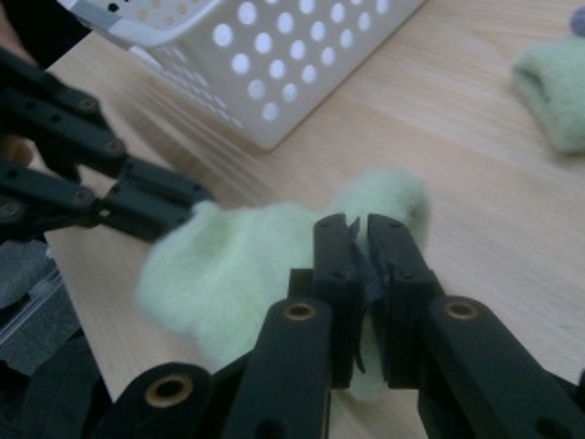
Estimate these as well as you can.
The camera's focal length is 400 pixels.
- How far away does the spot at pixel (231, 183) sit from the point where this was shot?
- 23.0 centimetres.
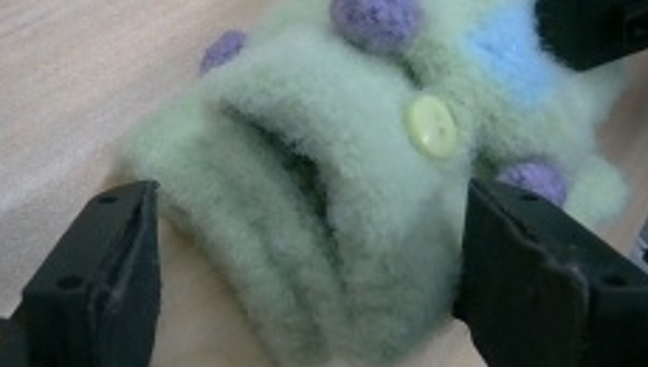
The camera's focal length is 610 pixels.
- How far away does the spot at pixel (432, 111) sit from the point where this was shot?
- 11.2 centimetres.
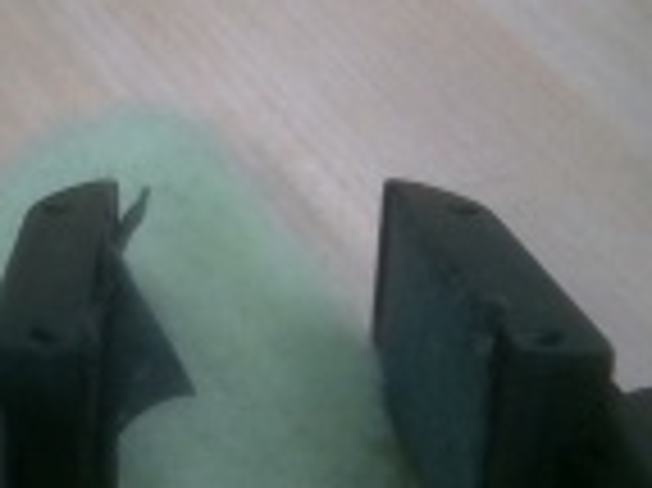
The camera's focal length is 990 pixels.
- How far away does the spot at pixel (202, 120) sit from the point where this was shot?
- 14.2 centimetres.
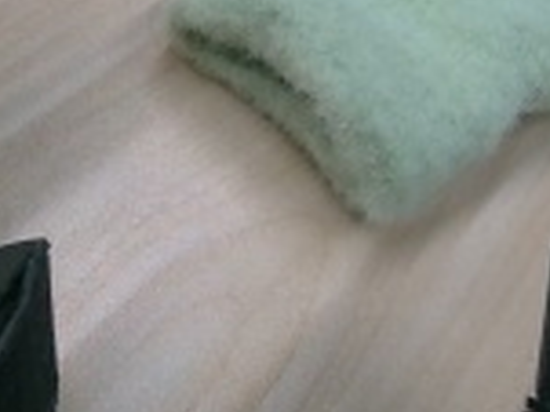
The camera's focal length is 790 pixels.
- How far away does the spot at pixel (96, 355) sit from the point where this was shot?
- 11.5 centimetres.
